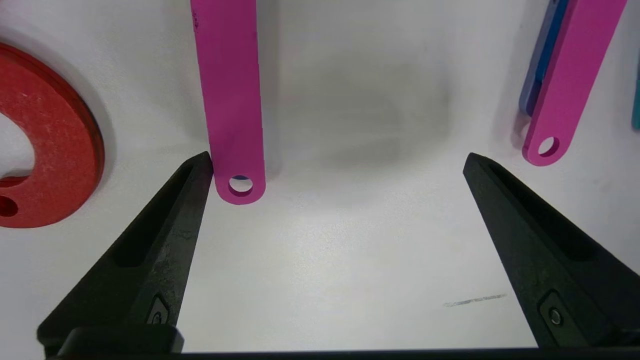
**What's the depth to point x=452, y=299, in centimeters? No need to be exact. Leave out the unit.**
19

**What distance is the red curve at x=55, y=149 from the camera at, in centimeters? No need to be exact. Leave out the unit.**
12

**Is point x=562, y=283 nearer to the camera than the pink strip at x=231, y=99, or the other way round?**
point x=562, y=283

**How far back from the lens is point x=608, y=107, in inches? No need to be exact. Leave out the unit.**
6

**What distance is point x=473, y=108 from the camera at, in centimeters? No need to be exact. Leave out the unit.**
14

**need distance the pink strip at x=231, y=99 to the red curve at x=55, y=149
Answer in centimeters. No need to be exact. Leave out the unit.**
7

